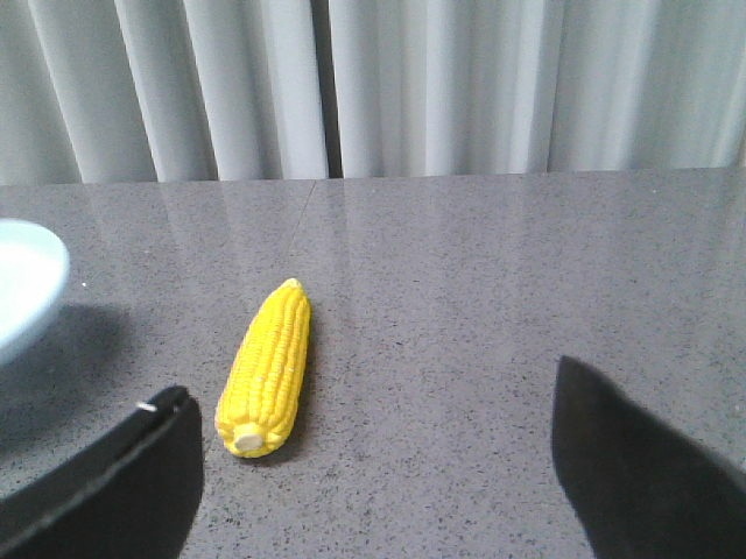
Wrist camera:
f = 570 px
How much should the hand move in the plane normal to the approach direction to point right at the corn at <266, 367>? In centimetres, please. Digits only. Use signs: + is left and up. [7.2, -12.2]
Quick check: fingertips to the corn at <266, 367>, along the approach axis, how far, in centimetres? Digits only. 22.9
